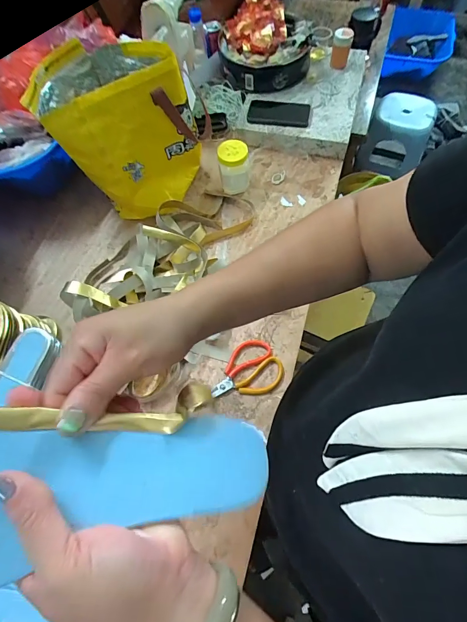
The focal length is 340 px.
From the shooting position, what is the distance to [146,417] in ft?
0.774

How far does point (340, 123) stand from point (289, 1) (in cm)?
144.2

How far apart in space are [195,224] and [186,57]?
64.6 cm

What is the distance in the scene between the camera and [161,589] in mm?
177

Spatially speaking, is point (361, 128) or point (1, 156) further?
point (361, 128)

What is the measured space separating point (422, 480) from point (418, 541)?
2.4cm

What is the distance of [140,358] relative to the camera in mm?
225

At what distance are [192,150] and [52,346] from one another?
1.770ft

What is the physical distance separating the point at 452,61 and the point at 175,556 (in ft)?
9.388

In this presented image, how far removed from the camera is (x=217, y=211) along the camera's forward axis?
33.49 inches

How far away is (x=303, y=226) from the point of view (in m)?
0.327

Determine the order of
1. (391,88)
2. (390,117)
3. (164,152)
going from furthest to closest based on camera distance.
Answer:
(391,88)
(390,117)
(164,152)

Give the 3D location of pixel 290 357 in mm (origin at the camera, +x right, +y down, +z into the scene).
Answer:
(117, 95, 696)

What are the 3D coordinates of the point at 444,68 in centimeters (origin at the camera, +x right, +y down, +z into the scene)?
(125.7, -144.3, 203.6)

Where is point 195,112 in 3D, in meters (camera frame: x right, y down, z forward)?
(-0.110, -0.583, 1.004)

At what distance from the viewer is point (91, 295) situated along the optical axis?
0.666 metres

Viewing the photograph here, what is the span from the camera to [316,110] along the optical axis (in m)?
0.923

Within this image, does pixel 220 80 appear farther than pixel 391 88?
No

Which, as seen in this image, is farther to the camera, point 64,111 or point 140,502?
point 64,111

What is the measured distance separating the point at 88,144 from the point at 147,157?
0.124m

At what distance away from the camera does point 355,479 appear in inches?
7.40

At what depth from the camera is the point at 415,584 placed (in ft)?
0.460

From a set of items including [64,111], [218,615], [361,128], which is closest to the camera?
[218,615]
